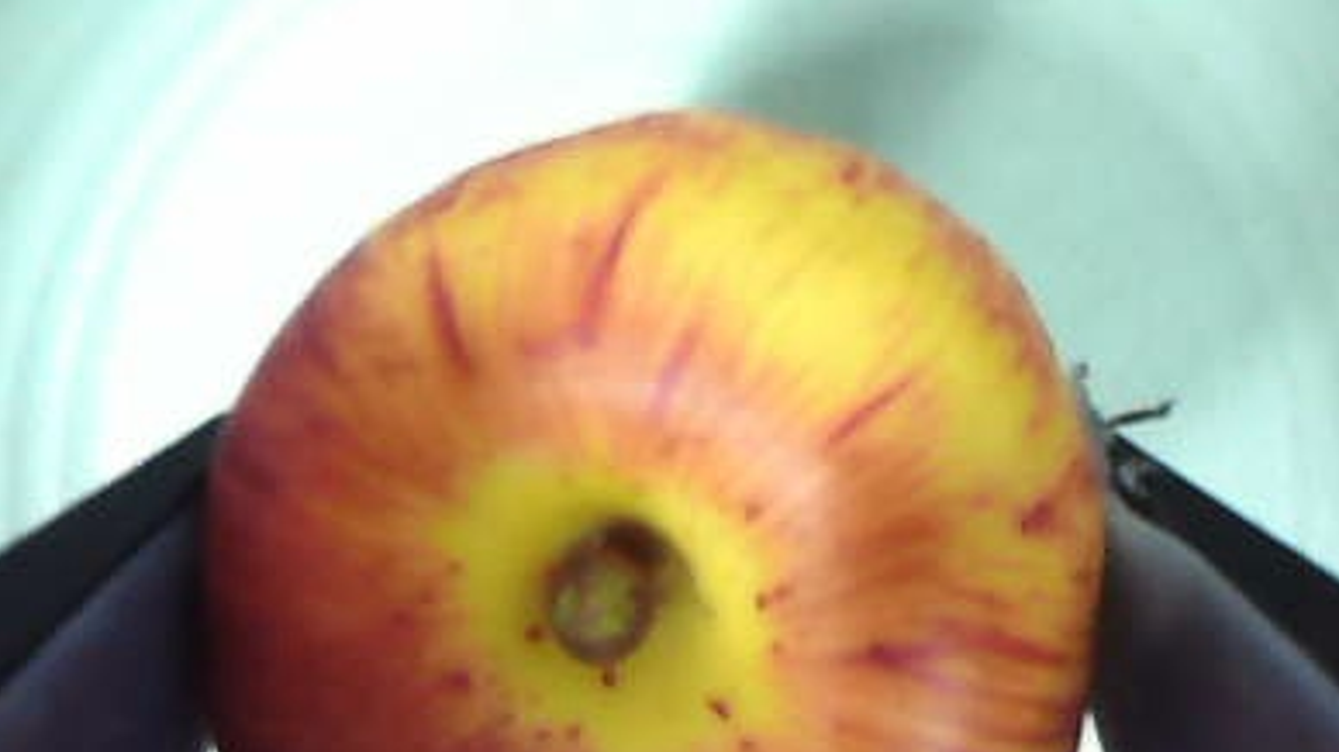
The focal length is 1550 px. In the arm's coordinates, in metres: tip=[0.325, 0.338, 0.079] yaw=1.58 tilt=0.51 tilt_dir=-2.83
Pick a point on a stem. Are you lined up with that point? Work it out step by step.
Stem: pixel (605, 598)
Where the gripper would land: (660, 457)
Error right in the image ≈ 0.001 m
Error up in the image ≈ -0.007 m
Image right, in the arm's axes = (cos(yaw), sin(yaw)) = (cos(1.58), sin(1.58)) = (-0.009, 1.000)
Image up, in the arm's axes = (-sin(yaw), cos(yaw)) = (-1.000, -0.009)
Move = error right * image right + error up * image up = 0.001 * (-0.009, 1.000) + (-0.007) * (-1.000, -0.009) = (0.007, 0.001) m
Goal = tip + move = (0.325, 0.338) + (0.007, 0.001) = (0.332, 0.339) m
Length of the move = sqrt(0.007^2 + 0.001^2) = 0.007 m
Lined up (within 0.02 m)? 0.007 < 0.02, so yes
